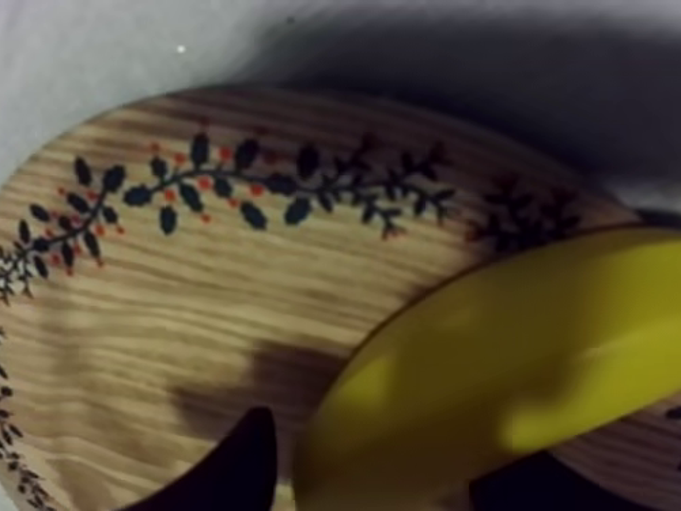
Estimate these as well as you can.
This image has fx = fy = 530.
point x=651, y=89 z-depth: 7.5cm
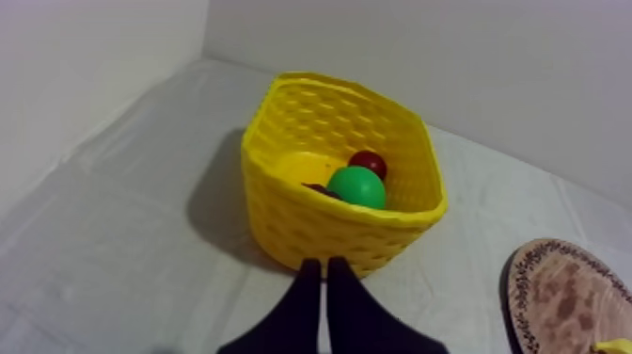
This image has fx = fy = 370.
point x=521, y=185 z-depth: 45.6cm
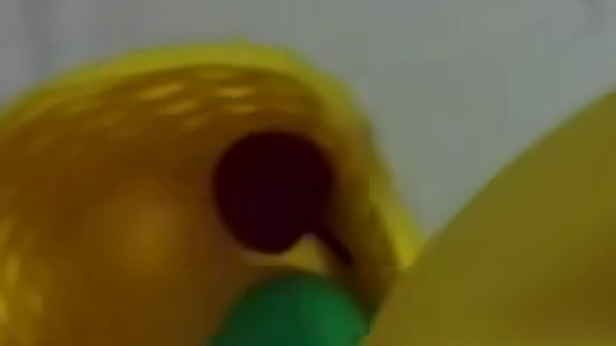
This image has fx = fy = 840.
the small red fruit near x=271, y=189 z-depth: 33.5cm
